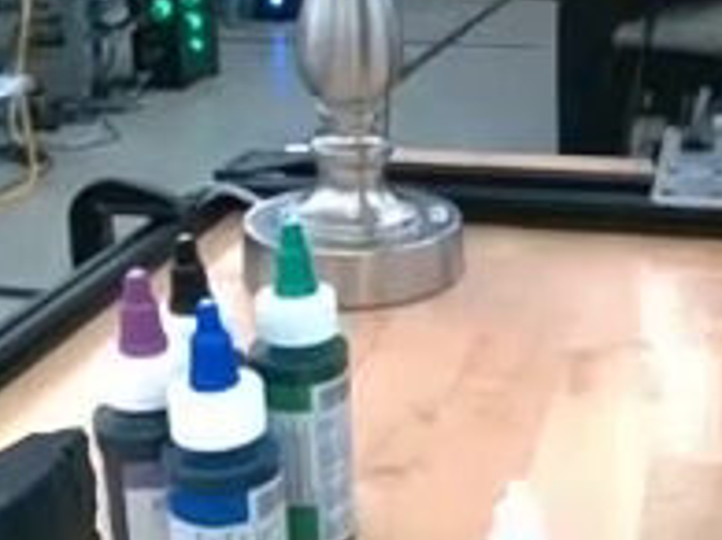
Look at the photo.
Input: Give me the depth of the surface at (24,220). I need it in cm.
Output: 327.6 centimeters.
Input: How far into the scene is the surface at (253,356), counting from the camera (cm)?
Output: 40.7 centimeters.
Input: What is the depth value of the surface at (79,160) (cm)?
Output: 362.1 centimeters.
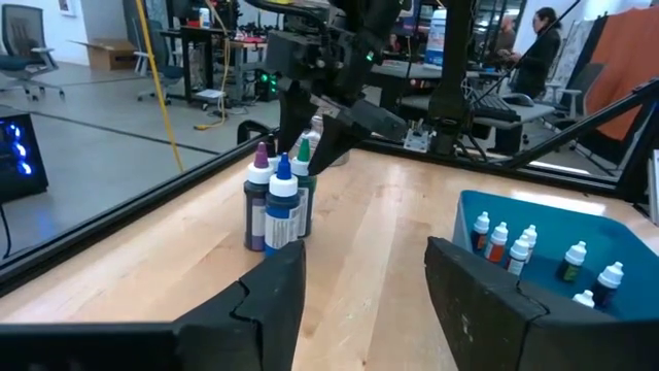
Input: Give me the depth of the surface at (327,294). I need it in cm.
Output: 31.9 centimeters.
Input: How far into the scene is the surface at (298,49), counting from the camera (cm)?
Output: 27.6 centimeters.
Input: What is the depth value of the surface at (49,116) (cm)?
Output: 309.4 centimeters.
